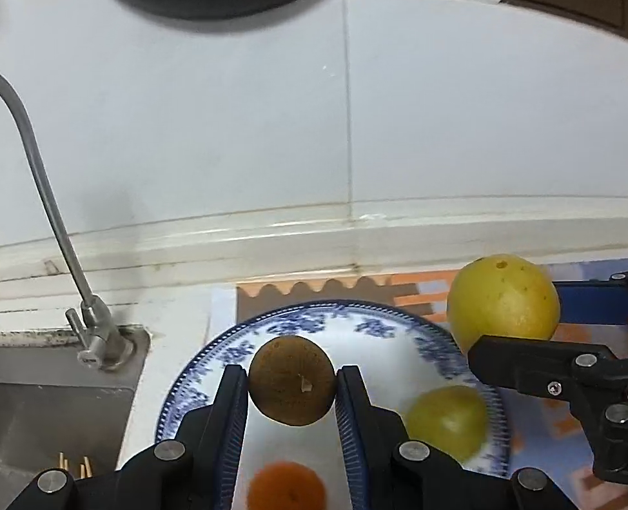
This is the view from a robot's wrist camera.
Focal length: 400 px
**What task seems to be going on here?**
A gripper is moving a round brown fruit over a plate, either placing it there or picking it up.

**What's the extra depth of pixel (294, 68) beyond the green fruit near (447, 419)? Reply in plain English.**
Pixel (294, 68) is 4.0 inches farther back.

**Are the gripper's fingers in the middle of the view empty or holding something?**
Holding something

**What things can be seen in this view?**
There is a blue and white plate, a brown fruit, an orange fruit, yellow-green fruits, black grippers, a metal faucet and part of a sink.

**Camera distance of the brown kiwi near (293, 382)? Reply in plain English.**
The brown kiwi near (293, 382) sits about 4.3 inches away.

**Give me the depth of the tangerine near (287, 500). Reply in plain English.**
Depth: 6.3 inches.

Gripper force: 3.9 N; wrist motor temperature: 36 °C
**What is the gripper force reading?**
3.9 N

